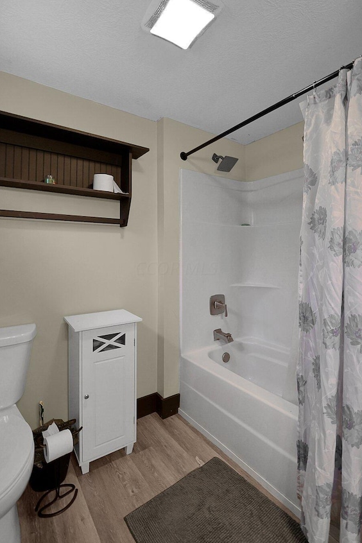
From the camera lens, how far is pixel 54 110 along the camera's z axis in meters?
1.80

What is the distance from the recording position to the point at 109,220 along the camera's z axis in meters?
1.99

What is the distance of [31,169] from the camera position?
1.73 meters

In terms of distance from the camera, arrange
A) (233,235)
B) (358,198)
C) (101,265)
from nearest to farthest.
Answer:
(358,198), (101,265), (233,235)

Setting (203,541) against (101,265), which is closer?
(203,541)

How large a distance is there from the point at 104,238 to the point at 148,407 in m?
1.44

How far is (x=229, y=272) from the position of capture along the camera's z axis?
2714 mm

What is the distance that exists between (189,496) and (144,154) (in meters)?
2.33

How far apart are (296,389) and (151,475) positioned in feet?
3.39

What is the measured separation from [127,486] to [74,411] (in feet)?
1.77

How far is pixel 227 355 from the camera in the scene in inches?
98.7

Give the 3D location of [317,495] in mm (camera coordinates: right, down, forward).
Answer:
(560, 921, 1150)

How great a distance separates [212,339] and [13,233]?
180 centimetres

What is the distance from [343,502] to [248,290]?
6.02 feet

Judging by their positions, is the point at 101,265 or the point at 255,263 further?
the point at 255,263

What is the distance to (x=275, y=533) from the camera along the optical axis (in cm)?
135

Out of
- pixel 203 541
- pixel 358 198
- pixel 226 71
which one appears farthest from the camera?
pixel 226 71

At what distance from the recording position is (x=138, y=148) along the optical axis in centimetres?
190

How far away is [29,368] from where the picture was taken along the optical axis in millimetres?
1751

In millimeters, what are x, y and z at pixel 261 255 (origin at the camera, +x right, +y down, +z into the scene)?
(793, -164, 2713)

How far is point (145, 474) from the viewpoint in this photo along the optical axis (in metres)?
1.71

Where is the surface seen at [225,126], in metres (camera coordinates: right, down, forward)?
(0.39, -1.27, 2.38)

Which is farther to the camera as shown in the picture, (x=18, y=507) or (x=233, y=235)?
(x=233, y=235)
